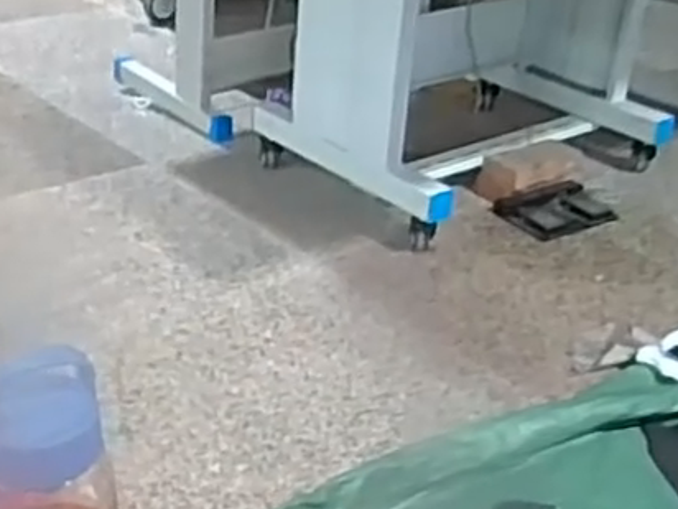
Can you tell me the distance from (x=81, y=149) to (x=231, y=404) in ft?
3.138

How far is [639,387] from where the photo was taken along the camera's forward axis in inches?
63.89

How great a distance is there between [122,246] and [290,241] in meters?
0.323

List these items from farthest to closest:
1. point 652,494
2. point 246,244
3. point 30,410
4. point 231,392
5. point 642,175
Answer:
point 642,175, point 246,244, point 231,392, point 652,494, point 30,410

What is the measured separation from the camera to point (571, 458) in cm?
151.5

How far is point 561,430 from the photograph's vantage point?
138.8 cm

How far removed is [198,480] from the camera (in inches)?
55.55

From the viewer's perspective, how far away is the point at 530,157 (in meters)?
2.137

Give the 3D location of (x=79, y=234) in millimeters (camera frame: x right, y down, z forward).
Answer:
(-500, -37, 1979)

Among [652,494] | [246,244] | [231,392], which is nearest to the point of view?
[652,494]

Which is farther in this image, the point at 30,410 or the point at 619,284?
the point at 619,284

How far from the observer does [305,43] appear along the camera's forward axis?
2075 mm

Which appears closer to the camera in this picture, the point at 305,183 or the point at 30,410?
the point at 30,410

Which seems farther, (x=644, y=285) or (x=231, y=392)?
(x=644, y=285)

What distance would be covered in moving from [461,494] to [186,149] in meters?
1.207

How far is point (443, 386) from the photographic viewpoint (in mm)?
1643

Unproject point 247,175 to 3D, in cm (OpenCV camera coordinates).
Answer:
(-19.8, -16.7, 223.8)

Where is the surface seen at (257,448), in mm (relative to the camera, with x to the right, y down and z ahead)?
(-118, 281, 1474)

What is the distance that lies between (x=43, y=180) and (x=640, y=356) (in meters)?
1.249

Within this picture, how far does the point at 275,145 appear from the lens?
221.4 cm

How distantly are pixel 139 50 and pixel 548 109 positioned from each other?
112.3 centimetres

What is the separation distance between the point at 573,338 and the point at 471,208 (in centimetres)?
47.7

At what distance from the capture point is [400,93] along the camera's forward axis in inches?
75.36
